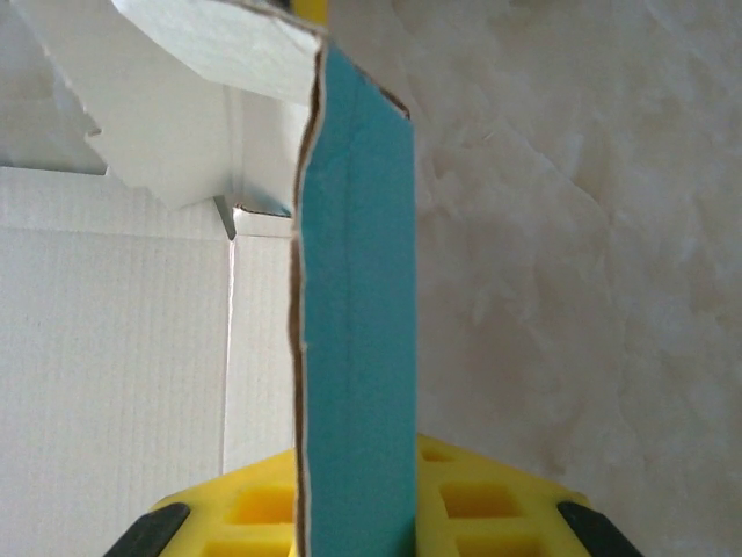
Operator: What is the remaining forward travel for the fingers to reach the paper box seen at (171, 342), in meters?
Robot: ~0.082 m.
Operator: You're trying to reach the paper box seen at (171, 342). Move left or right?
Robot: Left.
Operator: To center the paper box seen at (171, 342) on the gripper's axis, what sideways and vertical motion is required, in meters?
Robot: Left by 0.079 m / down by 0.026 m.
